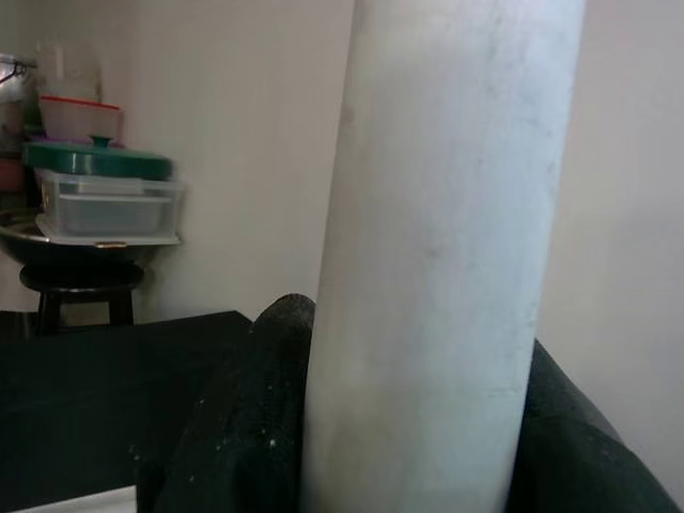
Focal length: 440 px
Looking at this photo, would you say the spot at [192, 247] is nearer to the camera than the spot at [493, 296]?
Answer: No.
camera to the spot at [80, 188] distance pls
Answer: Approx. 84.8 cm.
The spot at [118, 215] is it farther from camera than the spot at [399, 453]?
Answer: Yes.
Looking at this photo, what's the depth of the spot at [242, 231]?
Answer: Approx. 84.7 cm.
